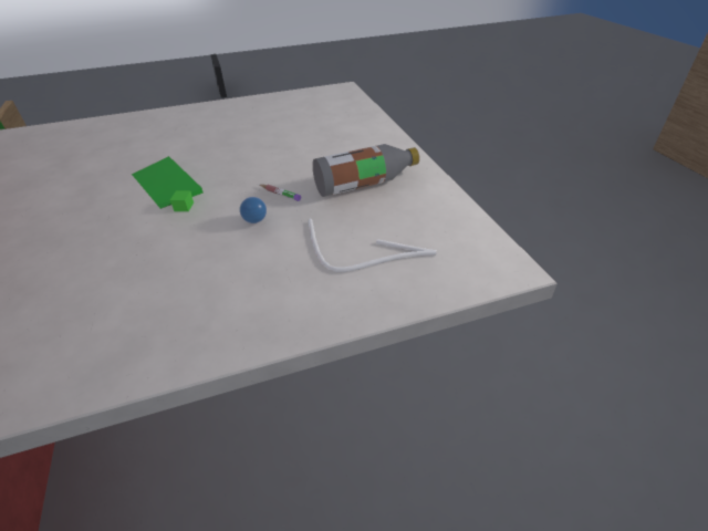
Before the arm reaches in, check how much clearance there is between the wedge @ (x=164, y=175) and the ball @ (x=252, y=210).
About 0.111 m.
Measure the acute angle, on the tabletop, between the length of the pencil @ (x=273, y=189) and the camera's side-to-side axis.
About 32°.
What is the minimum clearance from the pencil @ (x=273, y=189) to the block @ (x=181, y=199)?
About 0.107 m.
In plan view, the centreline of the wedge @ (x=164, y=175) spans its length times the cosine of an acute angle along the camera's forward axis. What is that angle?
About 38°.
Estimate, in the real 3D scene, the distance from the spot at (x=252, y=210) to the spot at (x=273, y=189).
About 0.097 m.
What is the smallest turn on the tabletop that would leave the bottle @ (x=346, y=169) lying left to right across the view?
About 23°.
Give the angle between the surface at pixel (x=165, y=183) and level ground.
About 9°.
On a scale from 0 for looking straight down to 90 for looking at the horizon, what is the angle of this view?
About 49°.
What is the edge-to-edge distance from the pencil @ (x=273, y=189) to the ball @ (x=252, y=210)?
About 0.055 m.
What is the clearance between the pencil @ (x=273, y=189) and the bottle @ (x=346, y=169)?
About 0.032 m.
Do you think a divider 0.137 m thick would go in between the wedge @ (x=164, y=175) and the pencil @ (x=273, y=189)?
No.
